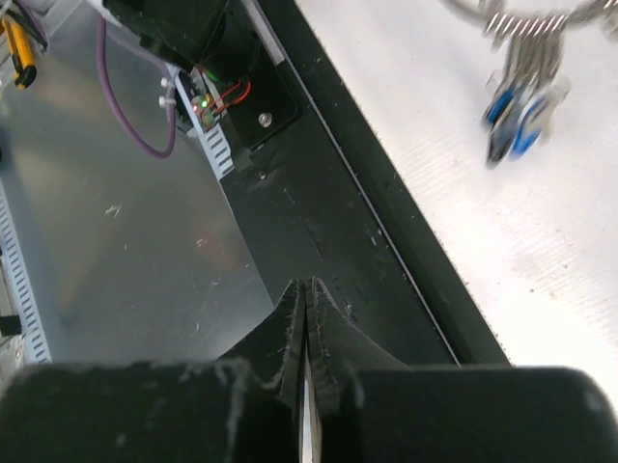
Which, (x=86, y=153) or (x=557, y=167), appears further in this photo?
(x=86, y=153)

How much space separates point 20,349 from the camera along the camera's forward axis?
1.864ft

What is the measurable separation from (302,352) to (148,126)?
1.584ft

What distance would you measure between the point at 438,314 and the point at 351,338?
0.903 ft

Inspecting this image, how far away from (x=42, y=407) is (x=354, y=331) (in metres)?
0.072

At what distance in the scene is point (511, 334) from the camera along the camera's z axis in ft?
1.047

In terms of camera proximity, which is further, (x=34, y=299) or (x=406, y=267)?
(x=34, y=299)

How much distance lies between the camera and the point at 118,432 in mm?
30

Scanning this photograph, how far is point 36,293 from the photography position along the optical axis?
0.563 m

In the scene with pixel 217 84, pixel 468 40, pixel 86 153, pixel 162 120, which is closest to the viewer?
pixel 468 40

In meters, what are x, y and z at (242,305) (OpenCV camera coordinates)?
(-0.067, 0.075, 0.422)

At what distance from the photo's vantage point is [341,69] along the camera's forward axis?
1.304 feet

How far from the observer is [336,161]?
15.48 inches

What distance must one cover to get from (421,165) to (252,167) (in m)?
0.171

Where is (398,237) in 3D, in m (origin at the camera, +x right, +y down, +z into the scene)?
(0.078, 0.006, 0.363)

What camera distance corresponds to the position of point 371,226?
0.374 m

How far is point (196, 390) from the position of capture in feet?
0.104
